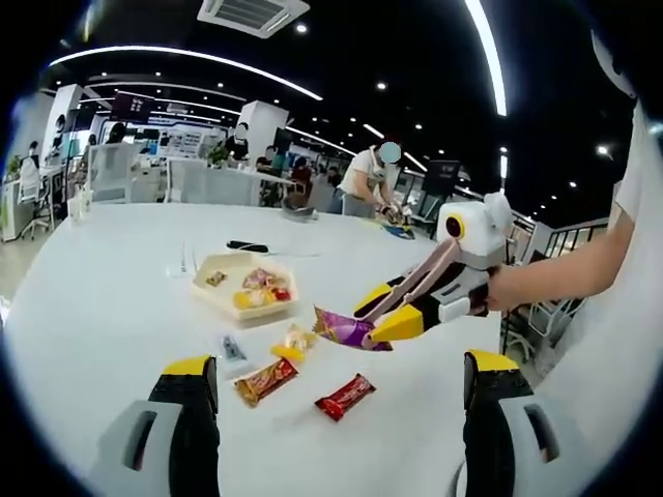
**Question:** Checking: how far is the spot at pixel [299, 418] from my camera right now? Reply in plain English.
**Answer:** 20.2 centimeters or so.

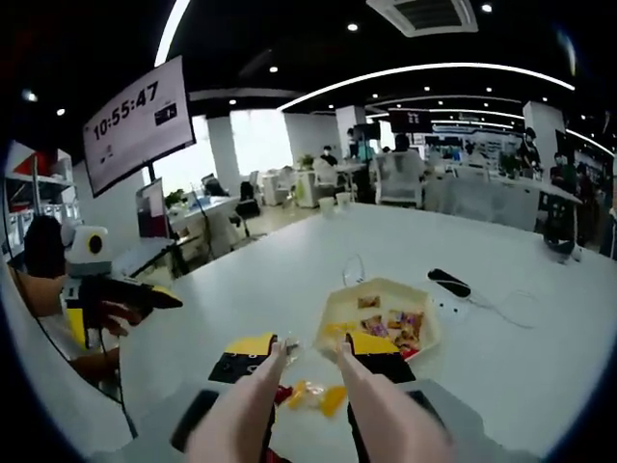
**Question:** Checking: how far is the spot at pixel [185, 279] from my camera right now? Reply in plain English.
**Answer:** 53.6 centimeters or so.

